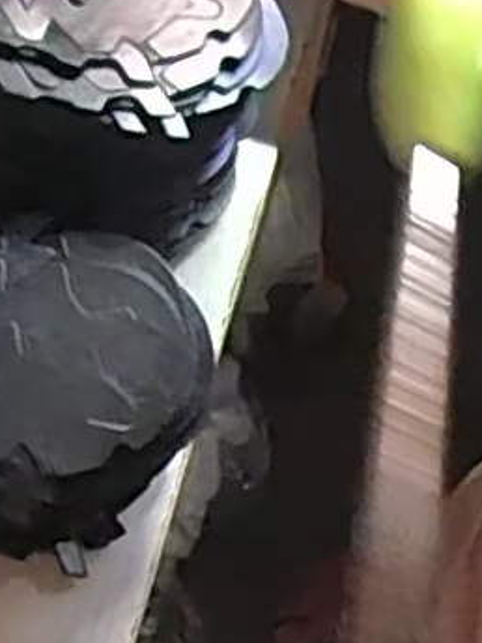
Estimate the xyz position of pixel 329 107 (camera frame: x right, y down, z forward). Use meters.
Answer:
(0.085, -0.203, 1.095)

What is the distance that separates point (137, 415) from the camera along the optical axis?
1.471 feet

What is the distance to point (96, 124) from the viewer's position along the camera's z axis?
0.461 meters

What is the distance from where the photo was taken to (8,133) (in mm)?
476

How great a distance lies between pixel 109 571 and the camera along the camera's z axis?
514mm

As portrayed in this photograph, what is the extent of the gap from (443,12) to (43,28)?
27.8 centimetres

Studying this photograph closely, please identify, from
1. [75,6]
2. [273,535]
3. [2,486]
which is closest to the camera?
[2,486]

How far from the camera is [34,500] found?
16.90 inches

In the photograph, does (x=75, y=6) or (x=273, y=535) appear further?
(x=273, y=535)

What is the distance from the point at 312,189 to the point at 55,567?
70.2 cm

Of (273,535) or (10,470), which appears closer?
(10,470)

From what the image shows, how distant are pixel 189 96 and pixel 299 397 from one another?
864mm

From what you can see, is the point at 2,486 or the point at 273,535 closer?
the point at 2,486

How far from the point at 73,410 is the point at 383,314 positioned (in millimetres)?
896

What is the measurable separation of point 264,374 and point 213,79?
811 millimetres

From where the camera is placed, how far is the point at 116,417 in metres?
0.445

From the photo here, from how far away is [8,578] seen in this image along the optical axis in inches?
19.92

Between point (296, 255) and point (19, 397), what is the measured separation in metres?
0.771

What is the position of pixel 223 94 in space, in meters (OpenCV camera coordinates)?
(-0.007, -0.094, 0.479)

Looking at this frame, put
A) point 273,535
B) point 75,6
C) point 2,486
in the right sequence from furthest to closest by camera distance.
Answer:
point 273,535
point 75,6
point 2,486

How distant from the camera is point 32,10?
466 millimetres

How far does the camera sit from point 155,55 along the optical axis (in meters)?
0.470

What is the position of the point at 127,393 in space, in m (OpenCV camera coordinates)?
(-0.045, 0.029, 0.451)
